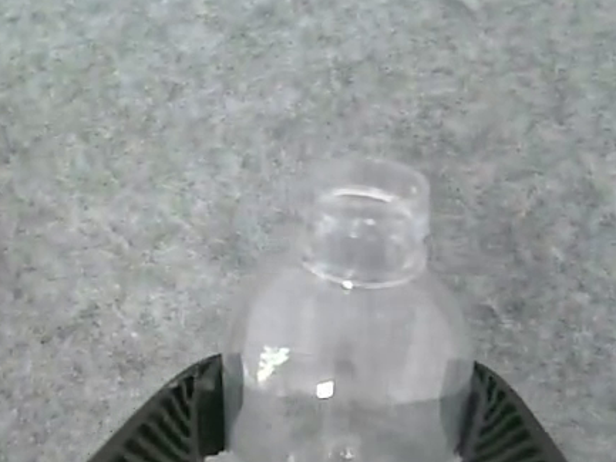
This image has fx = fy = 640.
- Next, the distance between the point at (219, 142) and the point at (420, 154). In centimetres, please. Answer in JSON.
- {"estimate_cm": 7.4}
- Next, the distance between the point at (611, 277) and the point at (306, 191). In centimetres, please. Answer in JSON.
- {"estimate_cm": 11.1}
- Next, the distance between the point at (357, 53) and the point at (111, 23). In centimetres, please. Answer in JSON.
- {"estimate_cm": 9.6}
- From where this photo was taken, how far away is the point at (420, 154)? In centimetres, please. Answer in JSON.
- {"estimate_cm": 23.4}
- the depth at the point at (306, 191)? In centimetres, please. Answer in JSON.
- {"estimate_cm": 23.4}
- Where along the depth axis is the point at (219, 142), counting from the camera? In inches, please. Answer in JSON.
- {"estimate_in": 9.5}
